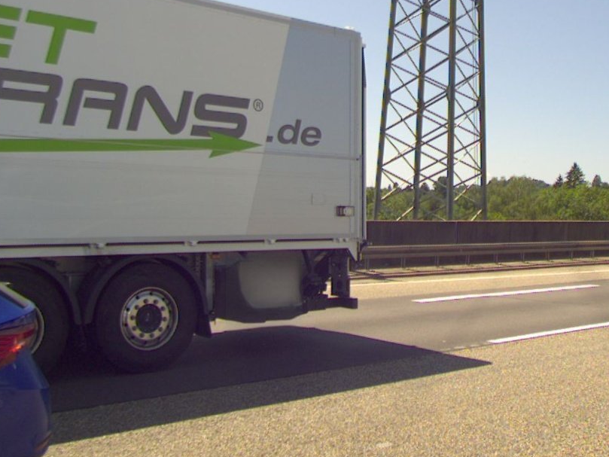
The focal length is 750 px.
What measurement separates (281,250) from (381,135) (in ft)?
157

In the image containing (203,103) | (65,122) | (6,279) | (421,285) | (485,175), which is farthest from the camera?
(485,175)

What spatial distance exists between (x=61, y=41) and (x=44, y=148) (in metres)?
0.95

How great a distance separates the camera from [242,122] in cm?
793

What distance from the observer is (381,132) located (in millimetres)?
55892

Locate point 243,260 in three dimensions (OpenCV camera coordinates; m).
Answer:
(-0.69, 0.35, 8.70)

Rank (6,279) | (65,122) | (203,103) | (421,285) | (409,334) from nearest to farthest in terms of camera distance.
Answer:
(6,279), (65,122), (203,103), (409,334), (421,285)

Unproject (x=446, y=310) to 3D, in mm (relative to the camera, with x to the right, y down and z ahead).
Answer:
(2355, 1297, 12194)

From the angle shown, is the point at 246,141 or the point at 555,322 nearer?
the point at 246,141

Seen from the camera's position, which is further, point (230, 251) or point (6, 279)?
point (230, 251)

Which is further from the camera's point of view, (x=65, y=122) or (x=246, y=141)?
(x=246, y=141)

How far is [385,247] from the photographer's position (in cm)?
1966

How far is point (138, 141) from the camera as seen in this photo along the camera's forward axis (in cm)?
730

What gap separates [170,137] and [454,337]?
436 centimetres

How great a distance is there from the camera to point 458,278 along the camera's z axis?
18.8m

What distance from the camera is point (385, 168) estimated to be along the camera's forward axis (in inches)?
2196

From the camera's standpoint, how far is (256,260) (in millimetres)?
8832

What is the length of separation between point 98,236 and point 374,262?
14524 mm

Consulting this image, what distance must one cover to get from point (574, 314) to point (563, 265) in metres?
12.4

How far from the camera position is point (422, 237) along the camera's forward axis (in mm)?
22177

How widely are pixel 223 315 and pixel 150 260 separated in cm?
101

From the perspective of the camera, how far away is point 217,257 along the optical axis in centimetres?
845

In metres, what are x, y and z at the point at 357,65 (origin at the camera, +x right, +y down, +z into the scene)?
(0.63, -1.86, 8.82)
